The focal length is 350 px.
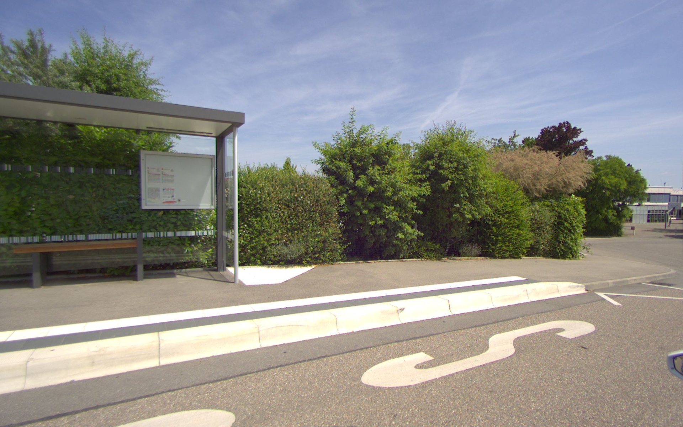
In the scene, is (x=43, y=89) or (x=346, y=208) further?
(x=346, y=208)

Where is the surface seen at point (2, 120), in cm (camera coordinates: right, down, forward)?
(-523, -140, 536)

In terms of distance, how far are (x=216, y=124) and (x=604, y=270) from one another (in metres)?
10.1

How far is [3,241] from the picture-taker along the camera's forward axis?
527cm

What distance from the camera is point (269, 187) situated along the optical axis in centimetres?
759

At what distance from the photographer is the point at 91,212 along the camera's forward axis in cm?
577

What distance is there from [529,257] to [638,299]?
4973 millimetres

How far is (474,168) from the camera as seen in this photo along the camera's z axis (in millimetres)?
9787

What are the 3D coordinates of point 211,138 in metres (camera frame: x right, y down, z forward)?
(-2.50, -1.40, 6.59)

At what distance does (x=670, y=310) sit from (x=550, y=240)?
24.5ft

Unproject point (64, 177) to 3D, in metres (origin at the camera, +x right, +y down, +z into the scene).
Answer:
(-4.47, -0.60, 5.59)

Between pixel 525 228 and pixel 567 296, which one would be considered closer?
pixel 567 296

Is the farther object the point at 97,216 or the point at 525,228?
the point at 525,228

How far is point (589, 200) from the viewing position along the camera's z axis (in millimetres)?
39268

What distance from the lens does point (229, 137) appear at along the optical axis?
5581mm

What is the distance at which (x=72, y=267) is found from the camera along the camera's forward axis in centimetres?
576

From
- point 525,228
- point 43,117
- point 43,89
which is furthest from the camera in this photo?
point 525,228

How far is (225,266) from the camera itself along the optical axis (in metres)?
7.03

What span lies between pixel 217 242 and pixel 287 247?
1537mm

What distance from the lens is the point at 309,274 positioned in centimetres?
676

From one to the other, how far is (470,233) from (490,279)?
4879mm

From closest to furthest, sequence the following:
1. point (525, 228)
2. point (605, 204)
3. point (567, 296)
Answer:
point (567, 296)
point (525, 228)
point (605, 204)

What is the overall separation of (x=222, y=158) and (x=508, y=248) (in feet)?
30.9
